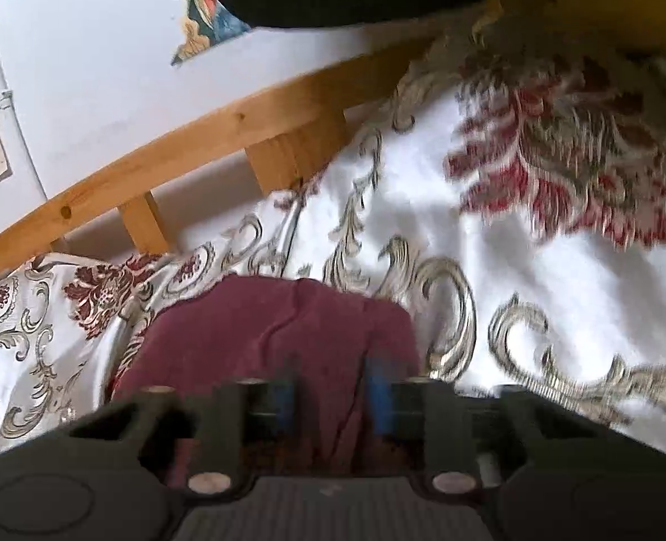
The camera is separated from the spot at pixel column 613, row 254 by 16.5 centimetres.
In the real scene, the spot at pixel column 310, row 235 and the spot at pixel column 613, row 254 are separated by 22.9 centimetres, point to point.
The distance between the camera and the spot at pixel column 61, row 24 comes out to 44.5 centimetres.
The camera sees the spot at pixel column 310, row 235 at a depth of 33.6 centimetres.
